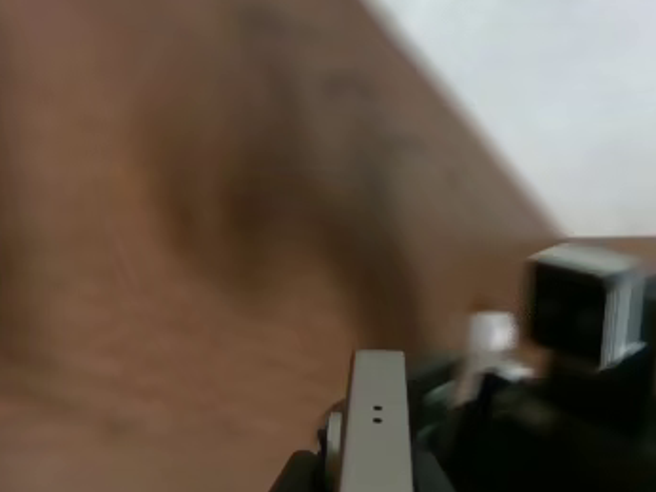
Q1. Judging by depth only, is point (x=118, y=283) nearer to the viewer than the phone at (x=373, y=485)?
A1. no

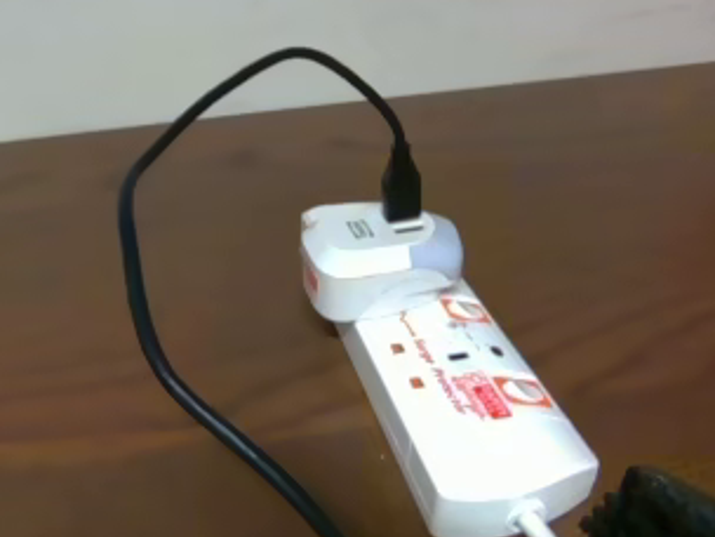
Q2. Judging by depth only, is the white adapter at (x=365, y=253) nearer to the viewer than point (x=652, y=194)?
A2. yes

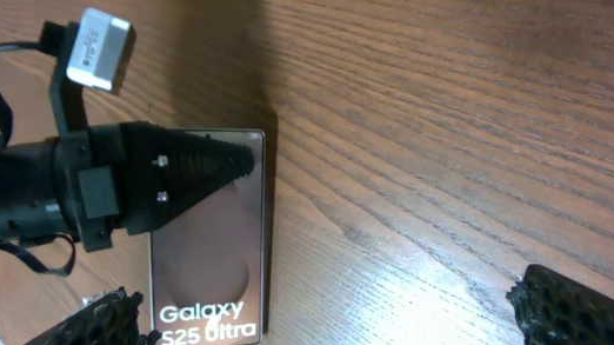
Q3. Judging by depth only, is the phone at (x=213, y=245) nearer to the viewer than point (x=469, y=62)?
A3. no

